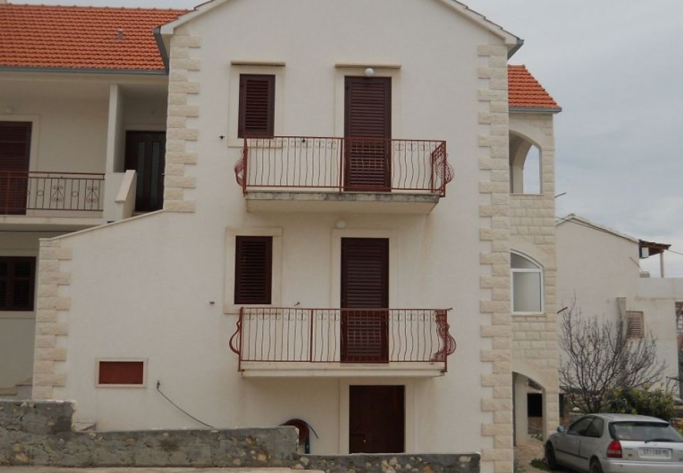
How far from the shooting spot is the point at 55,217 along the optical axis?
16.3m

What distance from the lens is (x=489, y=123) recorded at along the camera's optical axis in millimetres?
14292

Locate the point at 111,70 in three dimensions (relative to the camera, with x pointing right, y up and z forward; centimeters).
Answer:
(-474, 343, 1619)

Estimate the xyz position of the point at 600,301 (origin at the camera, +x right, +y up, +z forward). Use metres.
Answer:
(9.79, -2.47, 29.53)

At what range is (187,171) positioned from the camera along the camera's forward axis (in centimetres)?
1387

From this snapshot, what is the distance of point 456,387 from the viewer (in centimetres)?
1375

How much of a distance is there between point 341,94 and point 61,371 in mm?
6780

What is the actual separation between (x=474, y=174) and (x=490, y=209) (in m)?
0.71

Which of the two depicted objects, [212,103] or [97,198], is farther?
[97,198]

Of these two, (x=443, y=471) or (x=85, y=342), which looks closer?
(x=443, y=471)

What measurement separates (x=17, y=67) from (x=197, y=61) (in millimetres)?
4479

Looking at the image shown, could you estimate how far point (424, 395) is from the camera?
13.7m

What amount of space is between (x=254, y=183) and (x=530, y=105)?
7.09m

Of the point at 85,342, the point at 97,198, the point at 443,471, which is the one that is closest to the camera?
the point at 443,471

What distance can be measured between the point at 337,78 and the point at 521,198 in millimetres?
5666

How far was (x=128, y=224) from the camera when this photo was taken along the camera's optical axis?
13650mm

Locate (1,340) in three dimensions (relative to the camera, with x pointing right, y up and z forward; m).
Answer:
(-7.22, -2.20, 16.87)

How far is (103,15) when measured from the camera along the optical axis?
19125 mm

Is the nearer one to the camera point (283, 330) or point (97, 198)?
point (283, 330)

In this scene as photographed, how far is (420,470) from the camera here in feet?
36.4

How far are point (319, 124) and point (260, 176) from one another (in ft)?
4.92

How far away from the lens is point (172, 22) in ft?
46.1

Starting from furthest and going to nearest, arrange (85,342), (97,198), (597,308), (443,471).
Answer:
(597,308) > (97,198) > (85,342) > (443,471)
